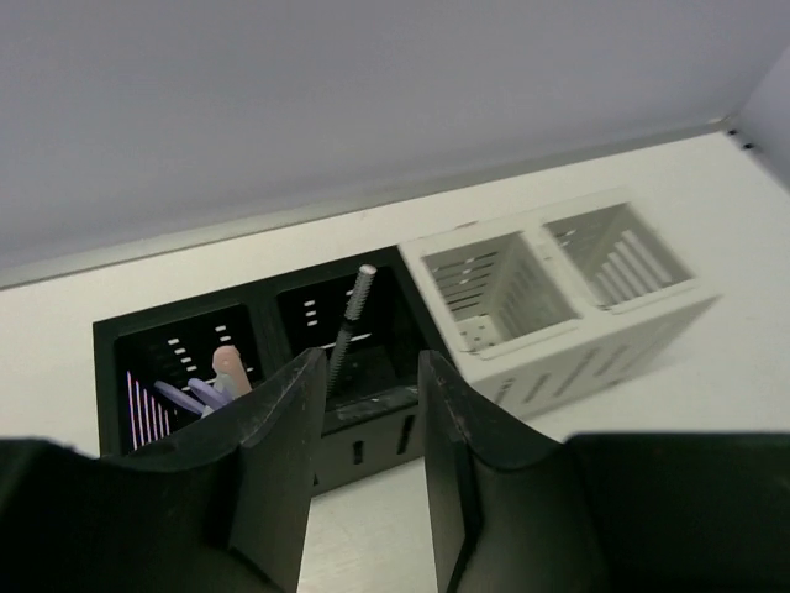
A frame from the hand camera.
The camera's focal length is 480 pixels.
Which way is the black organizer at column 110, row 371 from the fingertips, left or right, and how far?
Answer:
Approximately 14 cm to the left.
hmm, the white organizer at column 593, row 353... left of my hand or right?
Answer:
Confirmed: right.
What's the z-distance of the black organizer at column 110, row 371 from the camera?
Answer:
I'd say 26 cm.
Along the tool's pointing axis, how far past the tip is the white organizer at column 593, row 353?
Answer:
9 cm along the approach axis.
